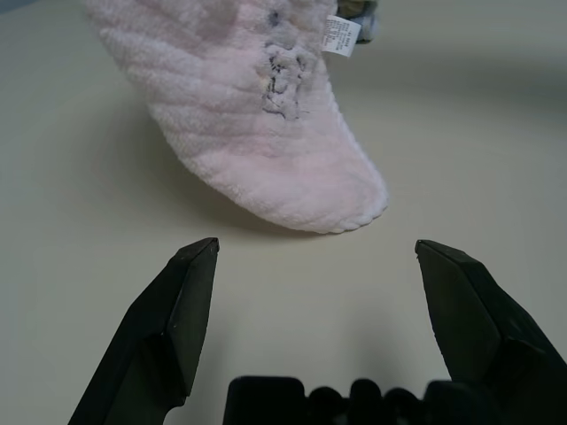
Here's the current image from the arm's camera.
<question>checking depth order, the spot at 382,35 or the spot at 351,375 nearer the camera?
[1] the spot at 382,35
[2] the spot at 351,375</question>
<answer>[2]</answer>
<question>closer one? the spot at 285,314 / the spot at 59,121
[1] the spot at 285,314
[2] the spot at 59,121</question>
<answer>[1]</answer>
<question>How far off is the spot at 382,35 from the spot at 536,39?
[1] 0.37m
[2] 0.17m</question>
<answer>[2]</answer>
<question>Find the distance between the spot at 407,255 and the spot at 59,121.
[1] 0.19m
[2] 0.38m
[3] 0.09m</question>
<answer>[2]</answer>
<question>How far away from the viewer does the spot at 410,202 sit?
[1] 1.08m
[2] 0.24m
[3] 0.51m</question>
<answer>[2]</answer>
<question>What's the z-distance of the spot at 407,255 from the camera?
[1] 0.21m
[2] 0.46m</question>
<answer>[1]</answer>
